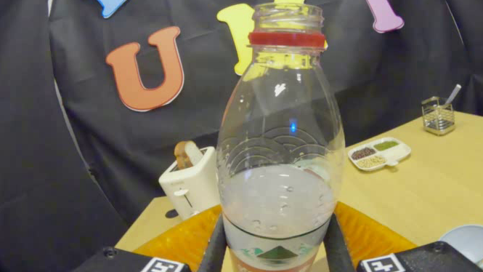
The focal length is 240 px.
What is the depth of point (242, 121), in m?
0.09
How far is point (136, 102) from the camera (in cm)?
74.8
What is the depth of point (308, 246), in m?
0.10
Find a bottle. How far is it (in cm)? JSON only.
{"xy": [280, 138], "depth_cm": 9.1}
